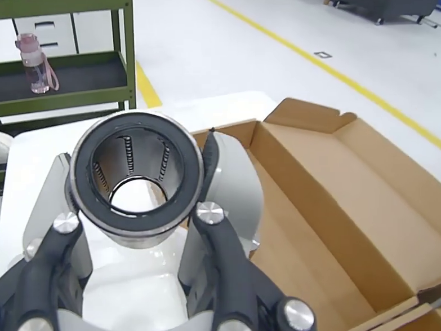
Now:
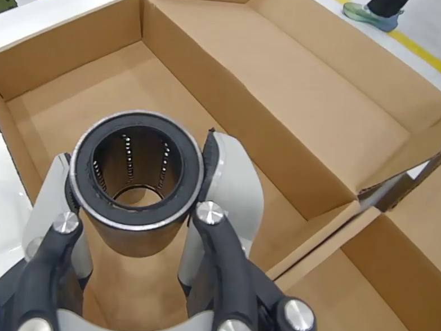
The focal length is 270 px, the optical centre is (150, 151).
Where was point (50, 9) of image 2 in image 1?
[181, 112]
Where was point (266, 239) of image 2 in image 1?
[341, 318]
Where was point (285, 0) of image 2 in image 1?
[365, 136]
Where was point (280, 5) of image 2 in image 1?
[360, 140]
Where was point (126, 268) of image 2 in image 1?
hidden
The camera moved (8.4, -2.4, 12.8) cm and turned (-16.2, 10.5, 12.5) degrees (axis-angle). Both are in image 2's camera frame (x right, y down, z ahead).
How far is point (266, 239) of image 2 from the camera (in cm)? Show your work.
In image 1: (341, 318)
Lens distortion: too large to triangulate
Depth by eye ≈ 24.2 cm
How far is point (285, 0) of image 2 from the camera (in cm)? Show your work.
In image 1: (365, 136)
Lens distortion: too large to triangulate
Depth by eye ≈ 39.4 cm
